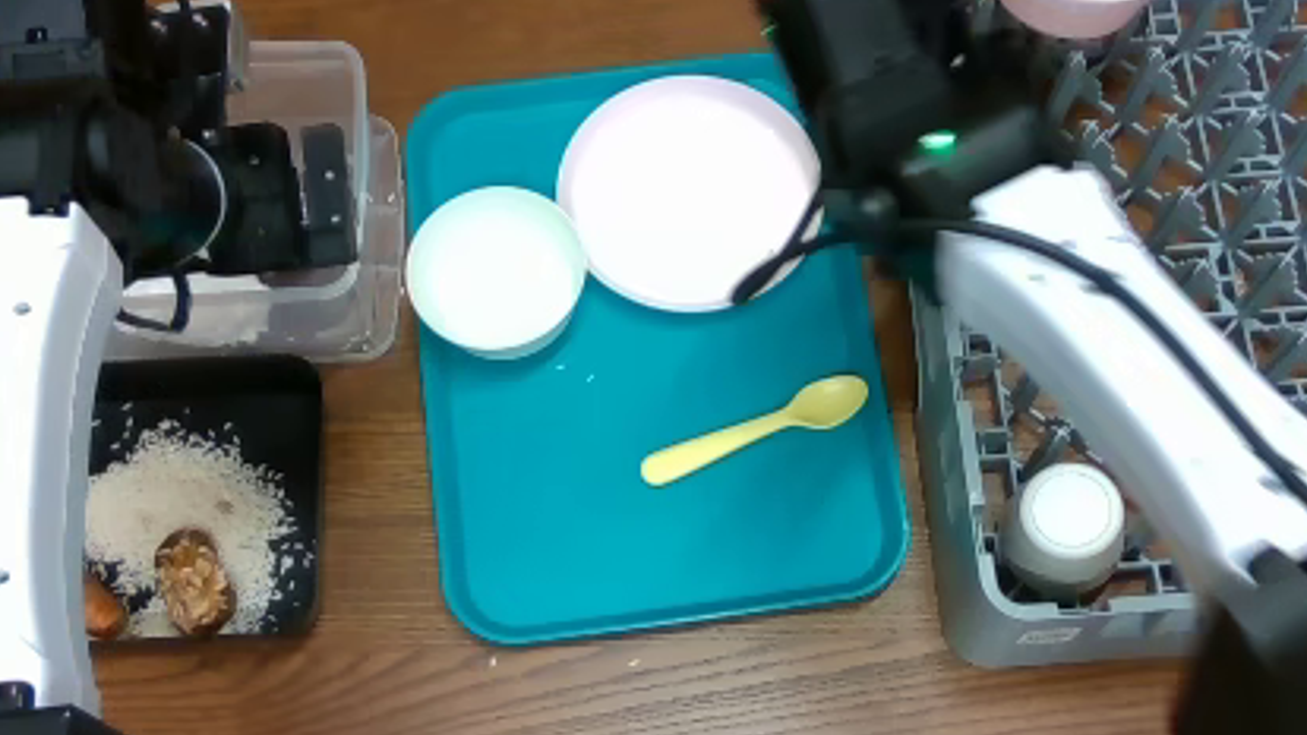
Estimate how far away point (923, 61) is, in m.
0.614
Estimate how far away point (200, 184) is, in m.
0.633
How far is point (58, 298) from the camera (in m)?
0.480
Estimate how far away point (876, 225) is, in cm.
57.5
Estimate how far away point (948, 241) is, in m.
0.559
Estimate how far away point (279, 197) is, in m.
0.675
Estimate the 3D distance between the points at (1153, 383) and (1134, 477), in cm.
3.9
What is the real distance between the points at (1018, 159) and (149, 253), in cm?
37.4
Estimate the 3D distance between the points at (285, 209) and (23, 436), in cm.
24.6
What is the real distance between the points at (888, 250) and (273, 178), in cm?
29.3
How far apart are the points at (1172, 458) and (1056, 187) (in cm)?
12.2
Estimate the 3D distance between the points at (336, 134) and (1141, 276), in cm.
38.5
